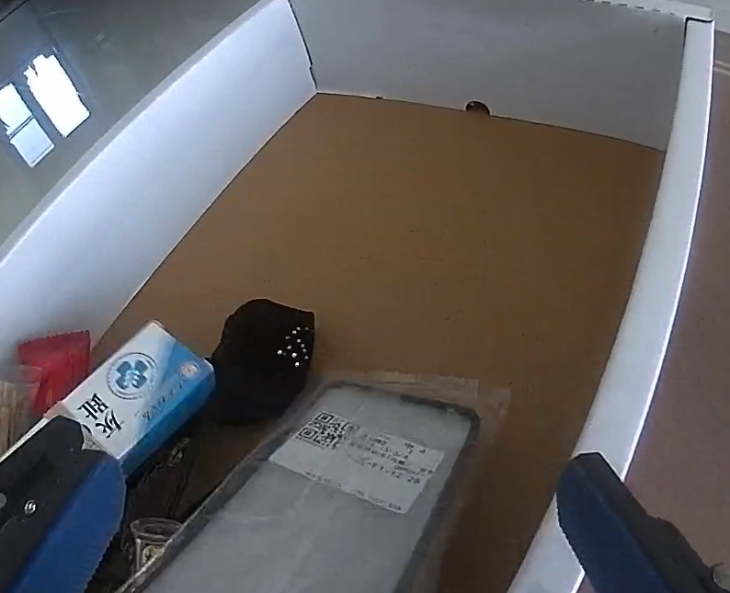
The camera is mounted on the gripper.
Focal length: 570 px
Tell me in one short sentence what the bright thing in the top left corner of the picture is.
It is a bright window, or its reflection, divided into panes.
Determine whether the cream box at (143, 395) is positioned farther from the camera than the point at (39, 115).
No
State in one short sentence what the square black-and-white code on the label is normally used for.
It is normally scanned with a camera or reader to get information.
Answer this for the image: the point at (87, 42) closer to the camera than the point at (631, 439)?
No
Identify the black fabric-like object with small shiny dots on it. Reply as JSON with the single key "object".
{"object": "black cap"}
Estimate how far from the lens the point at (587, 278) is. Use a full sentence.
The image puts the point at (587, 278) at a depth of 27.0cm.
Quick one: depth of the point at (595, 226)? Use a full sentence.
The point at (595, 226) is at a depth of 28.7cm.
